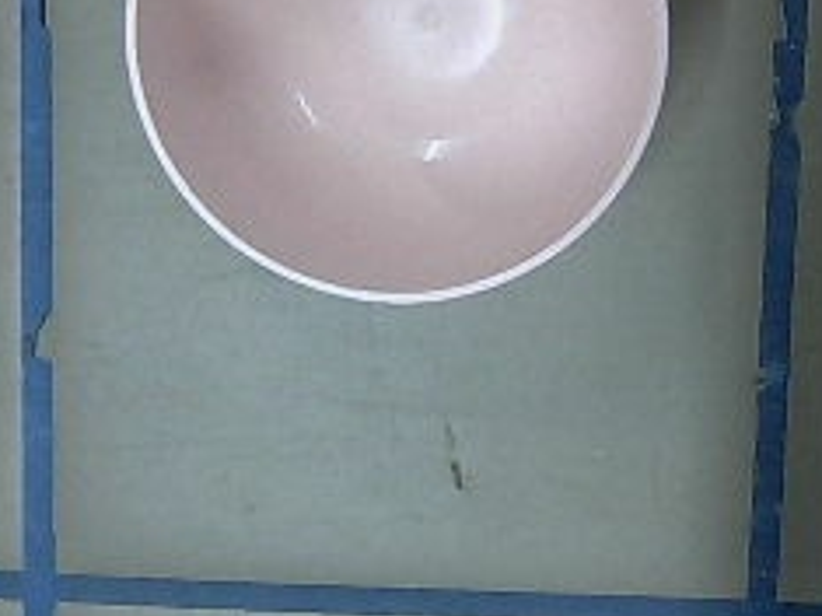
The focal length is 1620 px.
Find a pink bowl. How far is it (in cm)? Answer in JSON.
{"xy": [400, 5], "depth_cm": 50.5}
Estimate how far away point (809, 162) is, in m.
0.518
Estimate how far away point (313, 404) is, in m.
0.531
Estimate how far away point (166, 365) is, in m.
0.530
